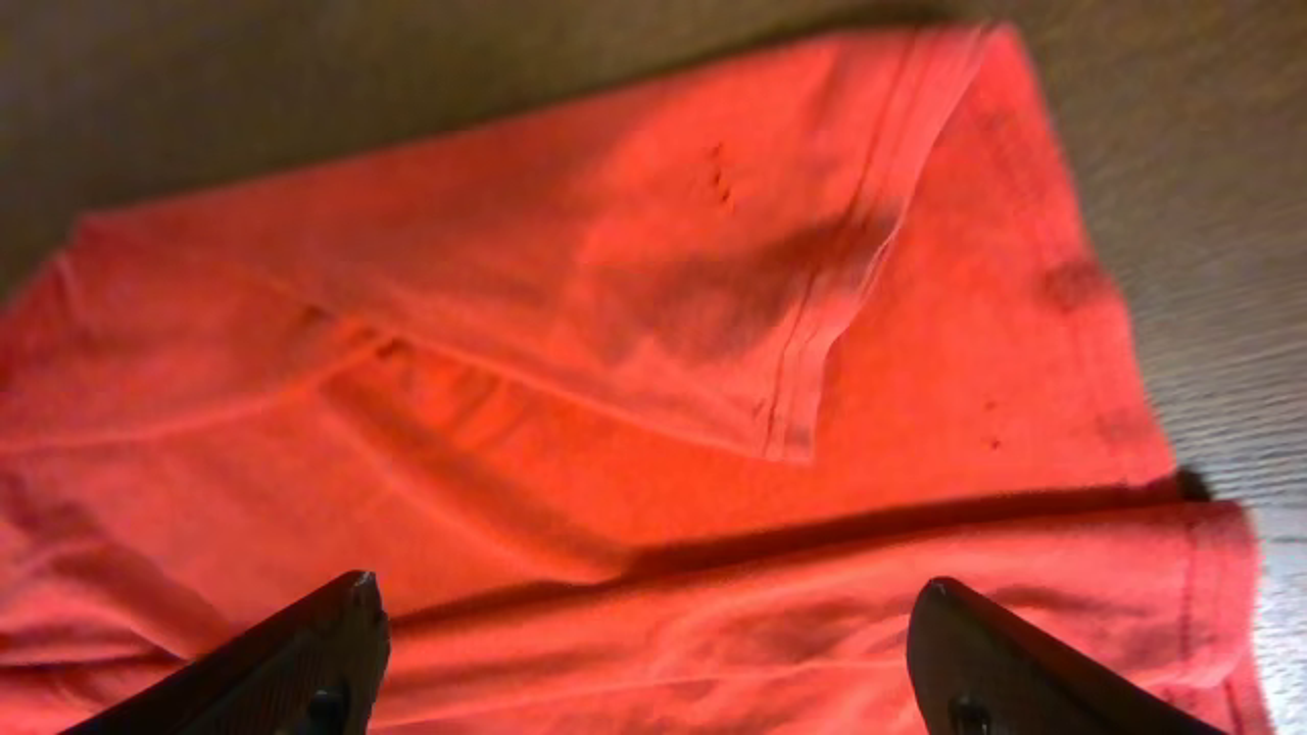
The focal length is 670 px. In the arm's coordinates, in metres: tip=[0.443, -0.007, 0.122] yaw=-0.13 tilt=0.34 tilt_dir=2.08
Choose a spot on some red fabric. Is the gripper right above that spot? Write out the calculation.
Red fabric: at (452, 360)
Going straight down, the gripper lands at: (730, 407)
Offset right in the picture ≈ -0.099 m
Offset up in the picture ≈ 0.013 m
Picture right, in the arm's axes = (cos(yaw), sin(yaw)) = (cos(-0.13), sin(-0.13)) = (0.992, -0.130)
Picture up, in the arm's axes = (-sin(yaw), cos(yaw)) = (0.130, 0.992)
Move = offset right * picture right + offset up * picture up = -0.099 * (0.992, -0.130) + 0.013 * (0.130, 0.992) = (-0.097, 0.026) m
Target = tip + move = (0.443, -0.007) + (-0.097, 0.026) = (0.346, 0.019) m
Length of the move = sqrt((-0.097)^2 + 0.026^2) = 0.100 m
Lined up (within 0.02 m)? 0.100 >= 0.02, so no
